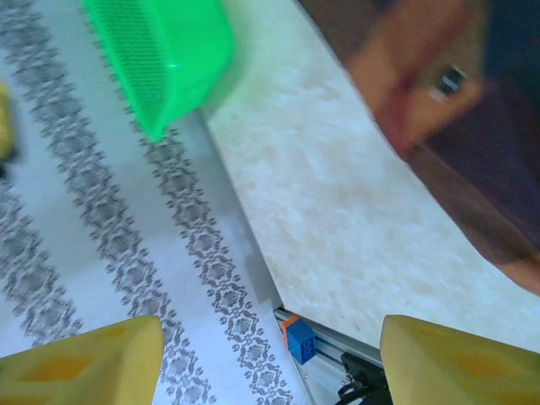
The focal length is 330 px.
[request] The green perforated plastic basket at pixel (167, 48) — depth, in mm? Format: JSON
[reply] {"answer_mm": 322}
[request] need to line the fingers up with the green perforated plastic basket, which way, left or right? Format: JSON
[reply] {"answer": "left"}
